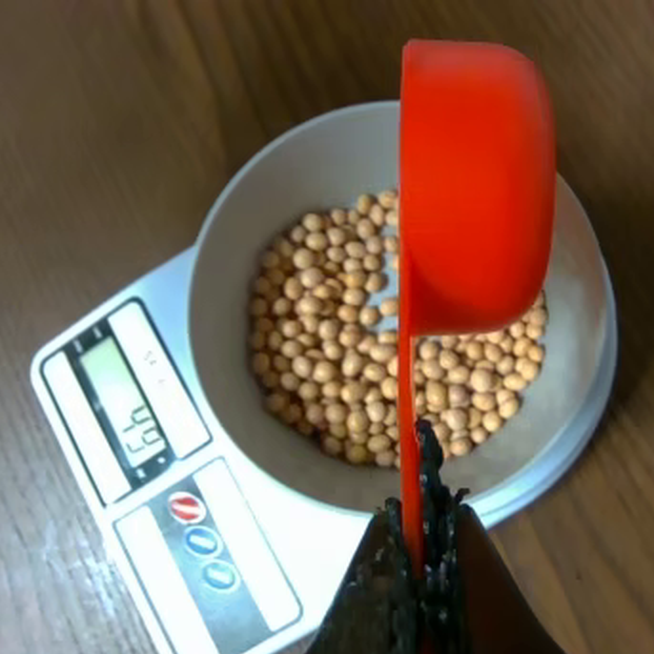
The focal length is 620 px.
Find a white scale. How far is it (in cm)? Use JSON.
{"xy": [231, 550], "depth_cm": 23.1}
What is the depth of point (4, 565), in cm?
25.9
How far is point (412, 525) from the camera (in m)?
0.083
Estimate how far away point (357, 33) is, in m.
0.277
